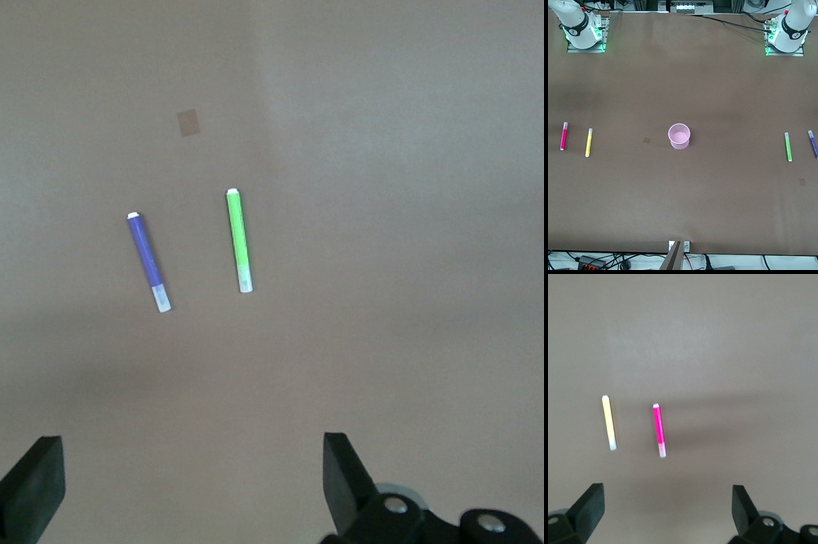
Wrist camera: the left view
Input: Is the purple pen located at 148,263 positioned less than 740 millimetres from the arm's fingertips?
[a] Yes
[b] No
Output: [a] Yes
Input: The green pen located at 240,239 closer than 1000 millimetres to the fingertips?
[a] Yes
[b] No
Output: [a] Yes
